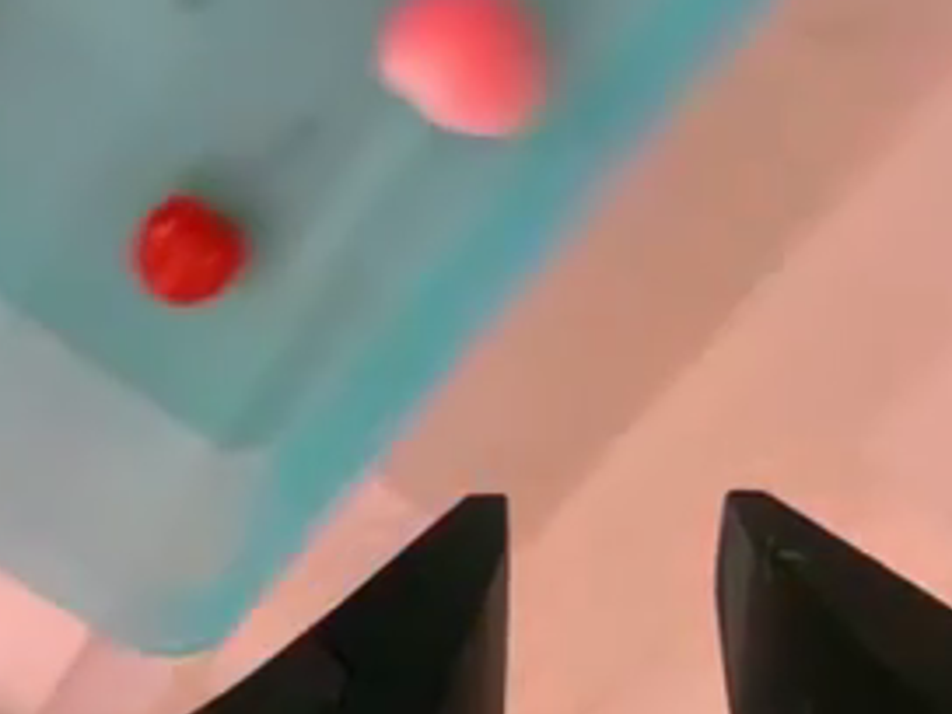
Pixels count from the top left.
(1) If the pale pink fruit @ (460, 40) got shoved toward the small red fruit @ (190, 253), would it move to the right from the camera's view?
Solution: no
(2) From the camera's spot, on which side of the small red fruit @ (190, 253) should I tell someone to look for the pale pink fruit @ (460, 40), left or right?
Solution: right
